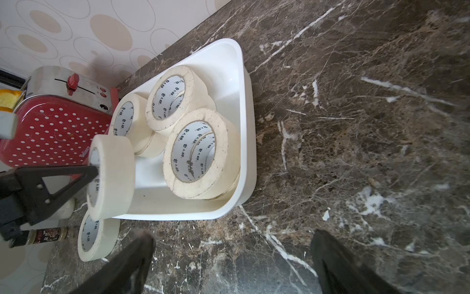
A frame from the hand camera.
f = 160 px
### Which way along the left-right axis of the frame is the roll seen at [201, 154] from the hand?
left

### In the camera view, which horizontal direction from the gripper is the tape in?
left

